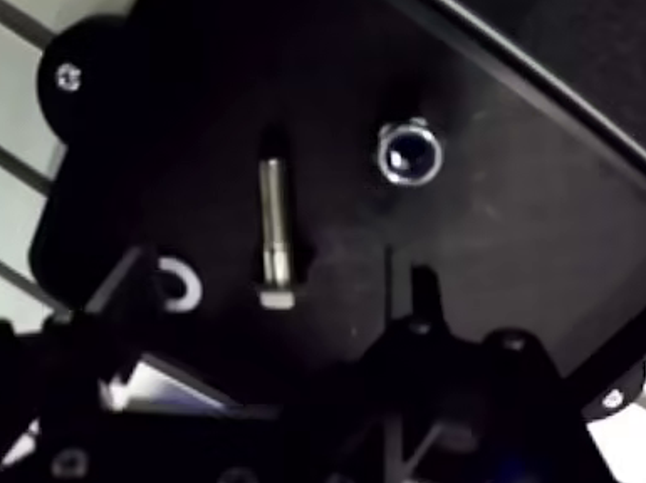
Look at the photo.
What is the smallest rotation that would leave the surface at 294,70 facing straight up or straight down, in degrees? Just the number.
1
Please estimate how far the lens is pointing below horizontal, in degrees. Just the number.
57
